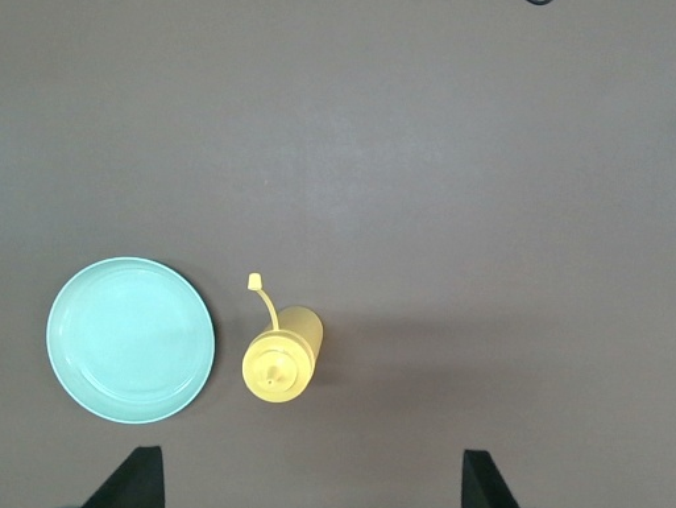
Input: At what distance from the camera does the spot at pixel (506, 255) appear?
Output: 23.5 in.
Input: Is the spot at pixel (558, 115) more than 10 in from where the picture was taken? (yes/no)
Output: Yes.
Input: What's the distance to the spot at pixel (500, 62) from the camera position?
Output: 23.1 in.
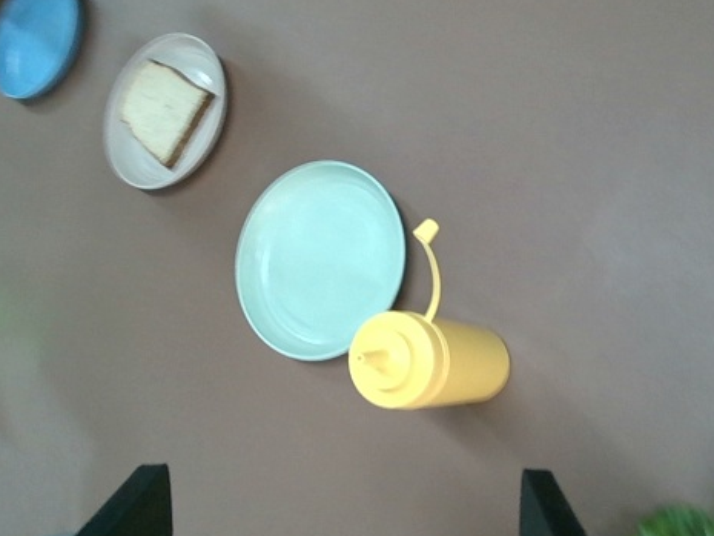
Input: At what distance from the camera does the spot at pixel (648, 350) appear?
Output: 17.6 in.
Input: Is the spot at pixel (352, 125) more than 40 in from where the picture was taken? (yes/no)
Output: No.
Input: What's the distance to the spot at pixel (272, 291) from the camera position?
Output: 24.9 in.
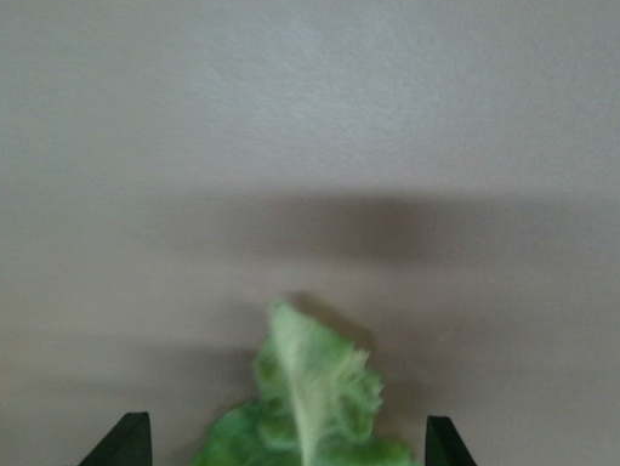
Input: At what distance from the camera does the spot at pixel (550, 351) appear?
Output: 8.3 in.
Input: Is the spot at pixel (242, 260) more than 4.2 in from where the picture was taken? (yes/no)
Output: Yes.
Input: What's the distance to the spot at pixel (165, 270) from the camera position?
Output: 8.8 in.
